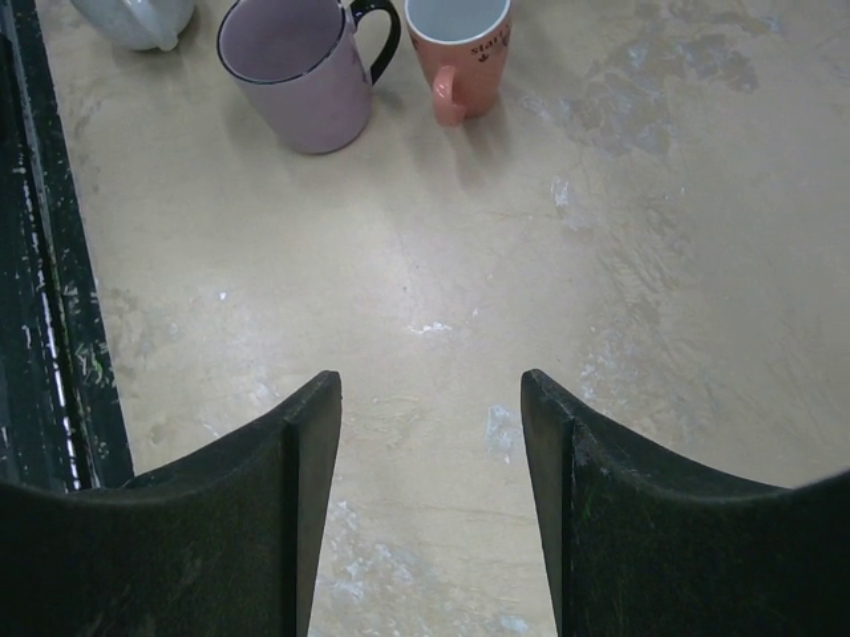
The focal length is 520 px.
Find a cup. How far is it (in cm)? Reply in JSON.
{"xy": [453, 53], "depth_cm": 32.4}
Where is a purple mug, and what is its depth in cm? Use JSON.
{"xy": [290, 53], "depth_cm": 39.3}
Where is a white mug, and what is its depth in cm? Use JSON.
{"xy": [140, 25], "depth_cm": 42.1}
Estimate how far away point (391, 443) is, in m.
0.342
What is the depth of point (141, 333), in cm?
39.2
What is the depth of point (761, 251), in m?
0.344
